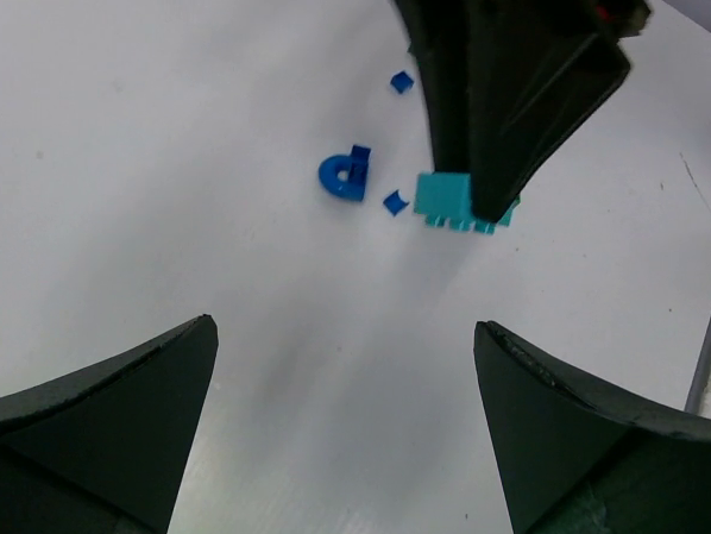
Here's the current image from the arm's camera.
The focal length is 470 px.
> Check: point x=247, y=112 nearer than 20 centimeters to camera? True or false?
False.
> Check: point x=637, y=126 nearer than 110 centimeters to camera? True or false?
True.
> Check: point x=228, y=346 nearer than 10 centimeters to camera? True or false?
False.
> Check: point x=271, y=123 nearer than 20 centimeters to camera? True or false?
False.
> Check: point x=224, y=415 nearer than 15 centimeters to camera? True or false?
False.
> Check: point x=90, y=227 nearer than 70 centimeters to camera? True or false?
True.
